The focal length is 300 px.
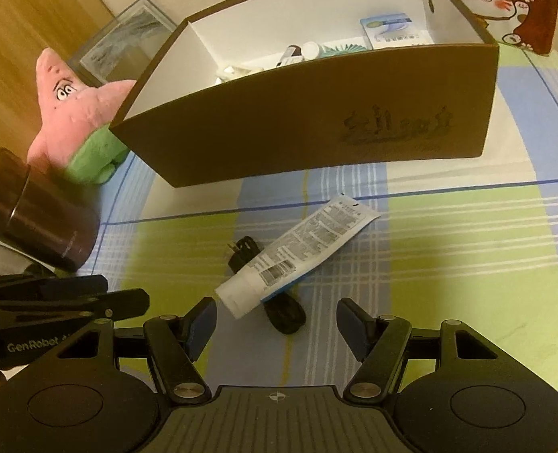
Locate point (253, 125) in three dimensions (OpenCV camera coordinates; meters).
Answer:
(-0.021, -0.083, 0.235)

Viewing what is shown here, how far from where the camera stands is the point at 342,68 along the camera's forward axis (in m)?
0.173

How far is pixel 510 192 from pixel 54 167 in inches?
22.17

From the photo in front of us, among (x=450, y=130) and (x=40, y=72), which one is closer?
(x=450, y=130)

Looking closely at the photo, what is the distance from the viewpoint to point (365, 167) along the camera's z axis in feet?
0.864

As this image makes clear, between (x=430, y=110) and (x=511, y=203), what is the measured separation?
0.105m

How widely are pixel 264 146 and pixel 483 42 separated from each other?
204 mm

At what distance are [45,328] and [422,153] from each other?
290 millimetres

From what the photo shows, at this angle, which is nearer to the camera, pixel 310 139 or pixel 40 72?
pixel 310 139

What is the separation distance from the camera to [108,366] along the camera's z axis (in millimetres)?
59

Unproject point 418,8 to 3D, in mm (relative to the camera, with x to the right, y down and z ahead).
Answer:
(188, -294, 292)

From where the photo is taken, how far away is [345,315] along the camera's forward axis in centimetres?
11.5

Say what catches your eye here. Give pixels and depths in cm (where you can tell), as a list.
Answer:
- black cable (284, 311)
- white tube (298, 251): 22.3 cm
- brown box (318, 135): 23.8 cm

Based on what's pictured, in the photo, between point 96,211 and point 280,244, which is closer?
point 280,244

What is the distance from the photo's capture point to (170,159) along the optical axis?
29.3cm

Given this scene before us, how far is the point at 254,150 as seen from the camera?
267 millimetres

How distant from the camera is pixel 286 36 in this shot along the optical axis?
1.240 ft

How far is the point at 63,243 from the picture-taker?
1.073 ft
